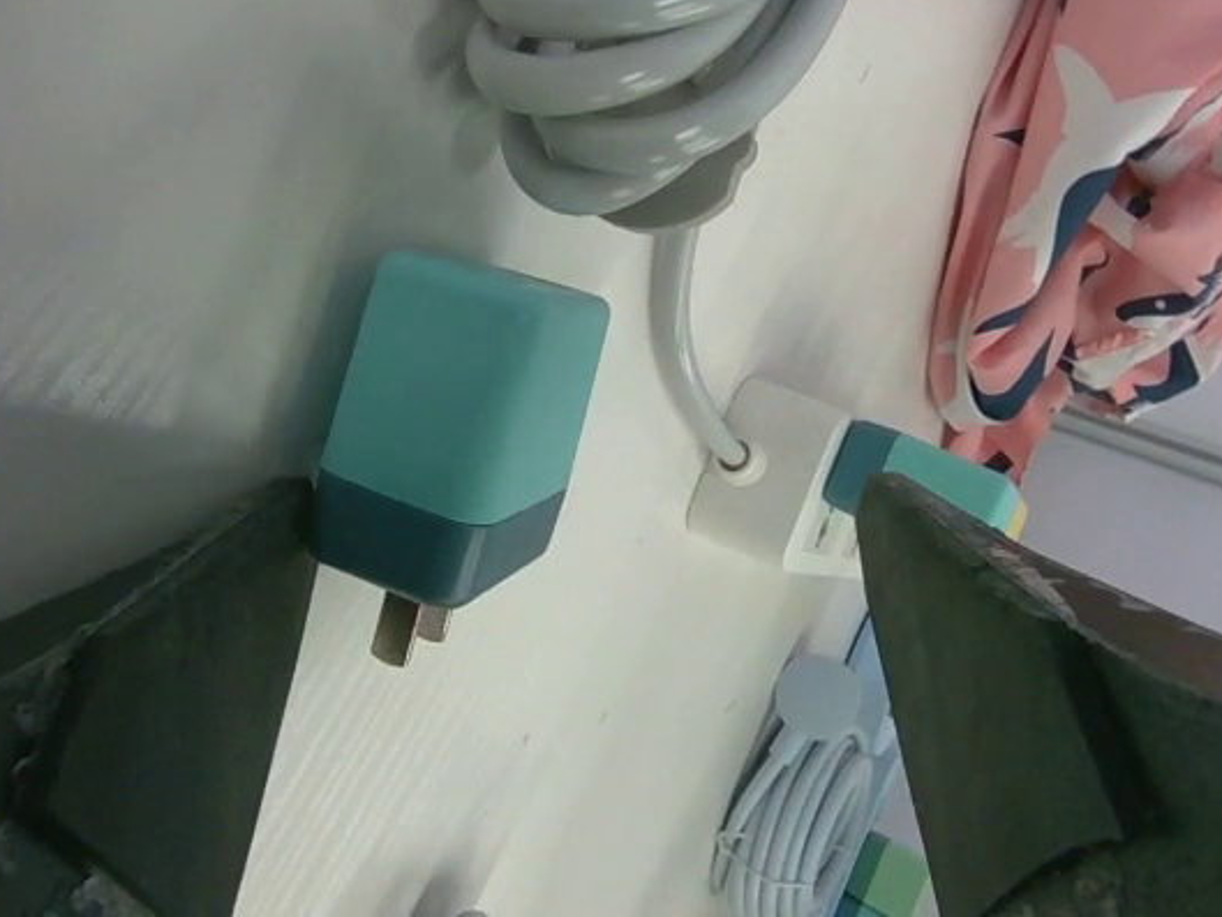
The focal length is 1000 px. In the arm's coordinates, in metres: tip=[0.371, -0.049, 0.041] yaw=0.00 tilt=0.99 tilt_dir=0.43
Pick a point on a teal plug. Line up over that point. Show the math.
Teal plug: pixel (467, 386)
Spot straight below the gripper: (547, 475)
Gap right in the picture ≈ -0.011 m
Gap up in the picture ≈ 0.019 m
Picture right, in the arm's axes = (cos(yaw), sin(yaw)) = (cos(0.00), sin(0.00)) = (1.000, 0.000)
Picture up, in the arm's axes = (-sin(yaw), cos(yaw)) = (0.000, 1.000)
Move = gap right * picture right + gap up * picture up = -0.011 * (1.000, 0.000) + 0.019 * (0.000, 1.000) = (-0.011, 0.019) m
New position = tip + move = (0.371, -0.049) + (-0.011, 0.019) = (0.360, -0.030) m
Distance to move = sqrt((-0.011)^2 + 0.019^2) = 0.022 m
Already lined up (within 0.02 m)? 0.022 >= 0.02, so no
